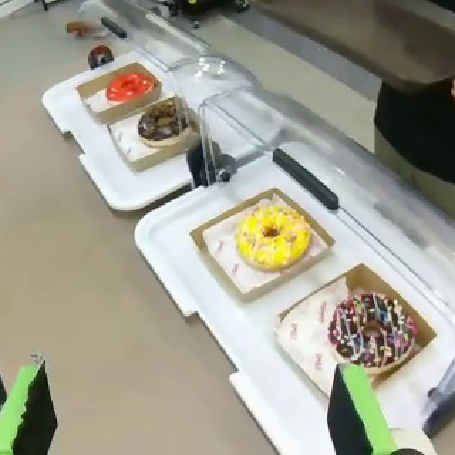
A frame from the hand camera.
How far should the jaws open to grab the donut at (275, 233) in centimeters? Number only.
9.0
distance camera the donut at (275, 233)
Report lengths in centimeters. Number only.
66.7
